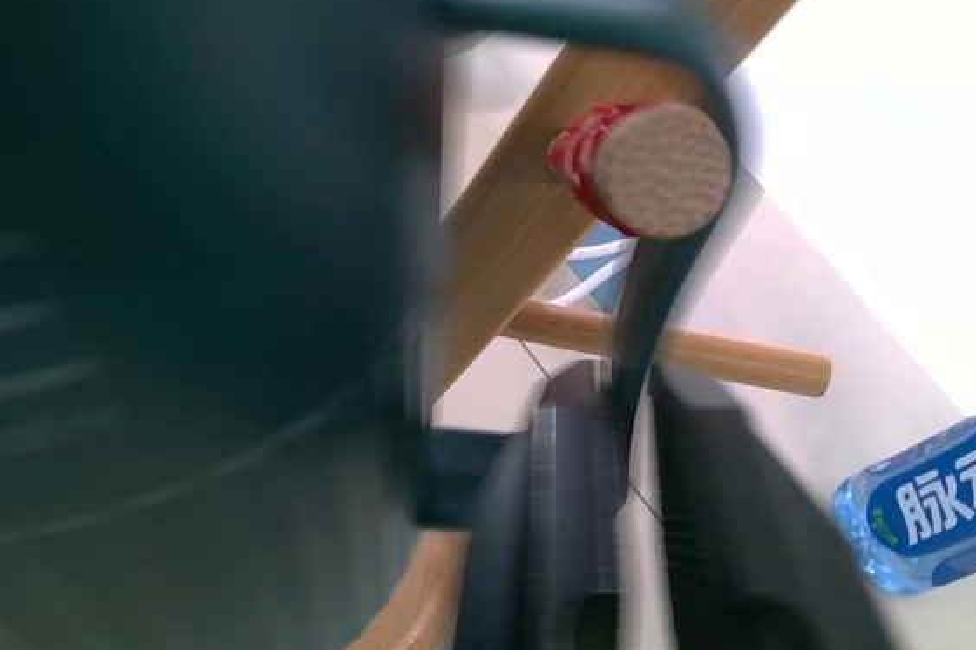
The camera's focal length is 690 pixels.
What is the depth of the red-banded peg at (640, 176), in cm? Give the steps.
Actual span ≈ 1.3 cm
Edge pixels: (640, 103), (640, 237)
Apparent span = 237 - 103 = 134 px
Depth = focal length · actual span / apparent span = 690 · 1.3 / 134 = 6.7 cm
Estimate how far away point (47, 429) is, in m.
0.062
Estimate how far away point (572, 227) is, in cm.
11.8
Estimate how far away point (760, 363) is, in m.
0.136
